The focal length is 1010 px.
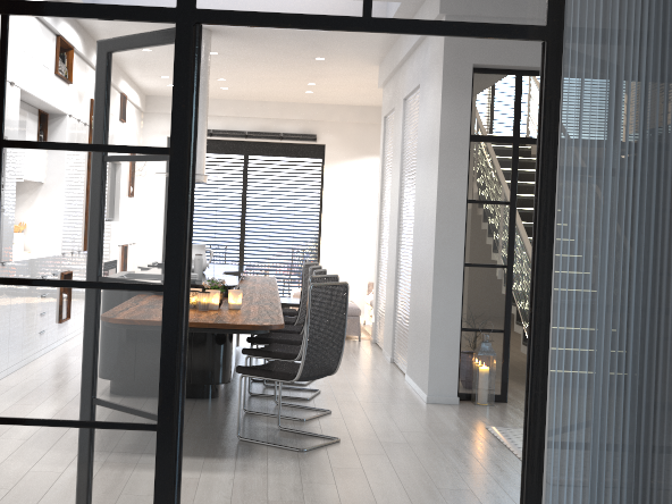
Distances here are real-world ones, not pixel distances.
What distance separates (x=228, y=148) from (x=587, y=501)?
43.5ft

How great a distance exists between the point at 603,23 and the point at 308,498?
2725 millimetres

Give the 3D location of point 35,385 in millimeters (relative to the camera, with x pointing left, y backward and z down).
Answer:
(1124, -3724, 500)

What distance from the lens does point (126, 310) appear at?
3.74m

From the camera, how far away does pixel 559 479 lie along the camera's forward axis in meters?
3.61

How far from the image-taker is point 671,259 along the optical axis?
3.60 meters

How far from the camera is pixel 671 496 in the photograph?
3.61m

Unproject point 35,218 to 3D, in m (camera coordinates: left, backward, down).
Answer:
(1.12, -3.71, -0.12)

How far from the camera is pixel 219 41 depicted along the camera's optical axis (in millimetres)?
10989

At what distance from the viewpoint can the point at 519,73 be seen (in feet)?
27.0

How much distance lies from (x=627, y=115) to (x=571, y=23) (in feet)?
1.23

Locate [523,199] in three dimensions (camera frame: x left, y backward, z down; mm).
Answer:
(-2248, -12217, -637)

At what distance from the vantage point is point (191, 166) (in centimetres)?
372

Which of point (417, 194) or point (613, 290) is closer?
point (613, 290)

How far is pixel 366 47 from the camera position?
1101 cm

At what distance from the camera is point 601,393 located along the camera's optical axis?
3588mm

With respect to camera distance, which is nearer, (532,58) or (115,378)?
(115,378)

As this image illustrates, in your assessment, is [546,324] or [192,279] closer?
[546,324]

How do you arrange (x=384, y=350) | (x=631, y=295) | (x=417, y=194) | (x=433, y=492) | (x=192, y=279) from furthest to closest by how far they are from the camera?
(x=384, y=350) > (x=417, y=194) > (x=192, y=279) > (x=433, y=492) > (x=631, y=295)

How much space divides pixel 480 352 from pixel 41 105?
5094mm

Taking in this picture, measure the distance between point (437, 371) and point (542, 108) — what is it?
176 inches

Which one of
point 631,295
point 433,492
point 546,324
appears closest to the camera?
point 631,295

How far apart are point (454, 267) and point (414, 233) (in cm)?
113
